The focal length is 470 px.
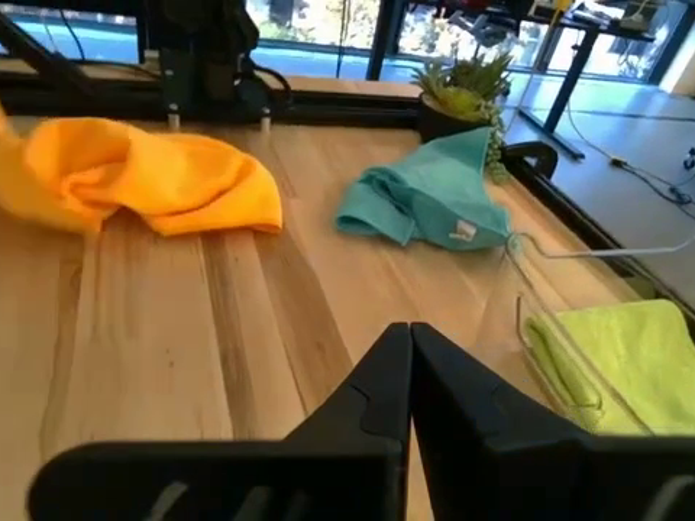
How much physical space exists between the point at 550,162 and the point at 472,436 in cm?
67.4

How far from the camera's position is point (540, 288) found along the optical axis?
1.466ft

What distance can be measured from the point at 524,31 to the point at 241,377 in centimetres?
438.0

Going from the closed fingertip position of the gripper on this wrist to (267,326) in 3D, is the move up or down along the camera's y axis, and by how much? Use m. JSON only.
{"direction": "down", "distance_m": 0.030}

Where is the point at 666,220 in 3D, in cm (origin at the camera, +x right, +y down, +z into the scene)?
(199.6, -24.9, 284.4)

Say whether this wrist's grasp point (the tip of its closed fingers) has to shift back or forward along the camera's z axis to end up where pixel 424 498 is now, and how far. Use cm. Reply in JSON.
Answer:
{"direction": "forward", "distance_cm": 15.9}

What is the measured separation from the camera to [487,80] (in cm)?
63.3

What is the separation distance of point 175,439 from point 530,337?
265 millimetres

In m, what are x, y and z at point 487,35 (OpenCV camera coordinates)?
(1.132, -1.823, 3.756)

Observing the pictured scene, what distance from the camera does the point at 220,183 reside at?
0.433 meters

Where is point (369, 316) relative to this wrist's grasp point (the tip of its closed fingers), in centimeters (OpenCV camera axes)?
(0.3, 2.6, 26.9)

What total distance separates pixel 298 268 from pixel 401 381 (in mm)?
336

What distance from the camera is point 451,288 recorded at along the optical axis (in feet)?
1.386

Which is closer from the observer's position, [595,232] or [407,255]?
[407,255]

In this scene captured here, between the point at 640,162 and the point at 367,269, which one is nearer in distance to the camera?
the point at 367,269

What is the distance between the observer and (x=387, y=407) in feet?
0.216

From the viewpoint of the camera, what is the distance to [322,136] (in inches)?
24.48

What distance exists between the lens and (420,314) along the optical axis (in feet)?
1.278

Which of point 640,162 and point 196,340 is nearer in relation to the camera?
point 196,340

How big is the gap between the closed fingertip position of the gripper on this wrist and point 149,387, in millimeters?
237

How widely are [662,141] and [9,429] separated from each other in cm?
484.9

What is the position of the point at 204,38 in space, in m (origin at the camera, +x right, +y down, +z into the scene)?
(-0.161, -0.252, 0.537)

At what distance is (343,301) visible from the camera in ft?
1.260

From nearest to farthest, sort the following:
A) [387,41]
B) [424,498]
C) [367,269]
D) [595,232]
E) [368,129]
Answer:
1. [424,498]
2. [367,269]
3. [595,232]
4. [368,129]
5. [387,41]

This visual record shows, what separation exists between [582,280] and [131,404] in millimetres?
419

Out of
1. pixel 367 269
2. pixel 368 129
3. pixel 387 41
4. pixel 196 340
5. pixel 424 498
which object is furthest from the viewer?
pixel 387 41

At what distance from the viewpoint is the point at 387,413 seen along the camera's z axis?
0.211ft
